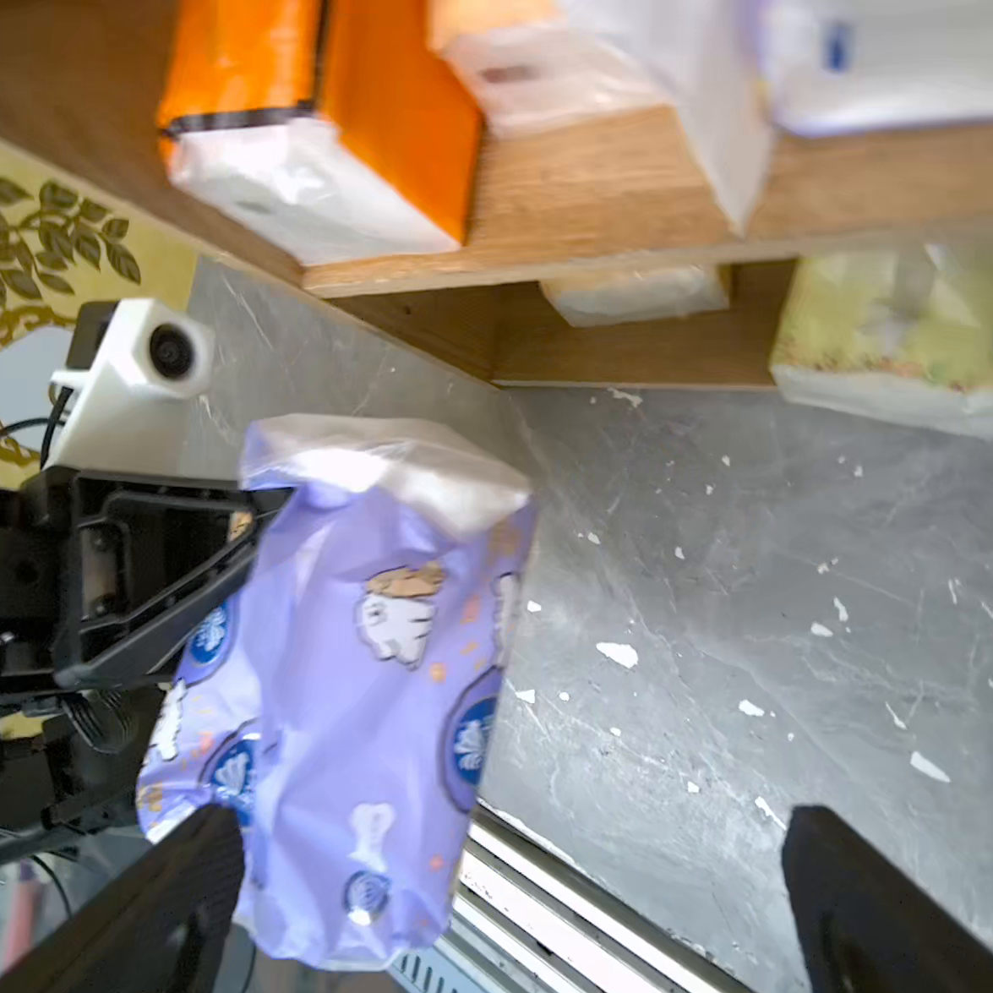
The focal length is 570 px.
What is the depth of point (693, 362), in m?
0.318
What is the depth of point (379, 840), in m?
0.159
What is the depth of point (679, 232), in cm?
17.4
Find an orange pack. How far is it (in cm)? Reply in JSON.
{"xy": [275, 65], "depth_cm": 15.5}
